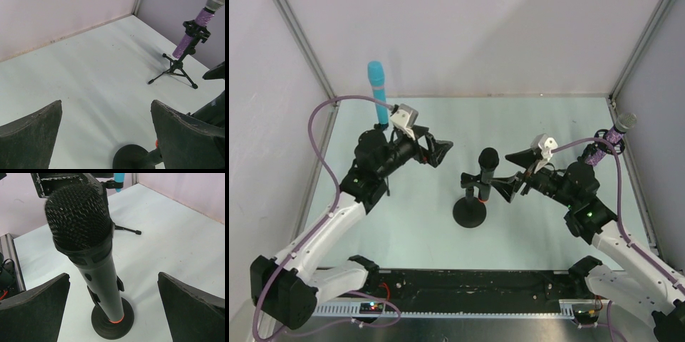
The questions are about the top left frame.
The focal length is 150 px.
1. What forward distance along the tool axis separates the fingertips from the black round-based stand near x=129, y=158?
2.3 centimetres
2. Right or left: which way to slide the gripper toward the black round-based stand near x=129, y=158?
right
